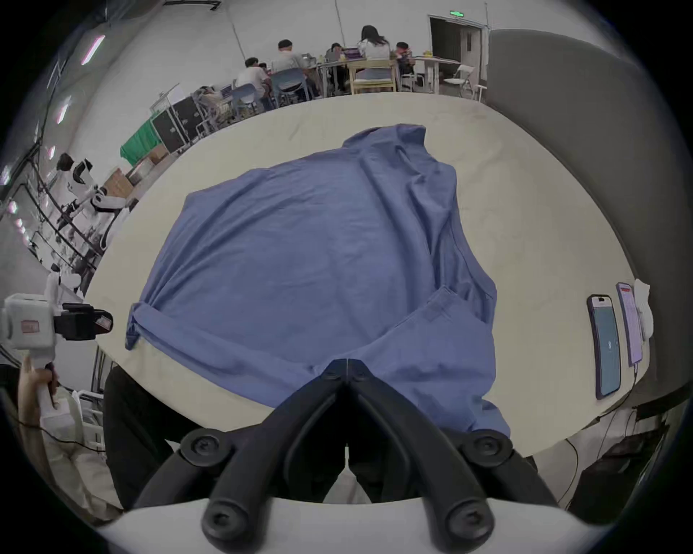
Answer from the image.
**Question:** Point to any shirt, then give the depth in centimetres.
**Answer:** 308,254, 28.2 cm

**Question:** Farther one, the spot at 301,132 or the spot at 316,179?
**Answer:** the spot at 301,132

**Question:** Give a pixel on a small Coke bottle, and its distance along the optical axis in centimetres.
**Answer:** not in view

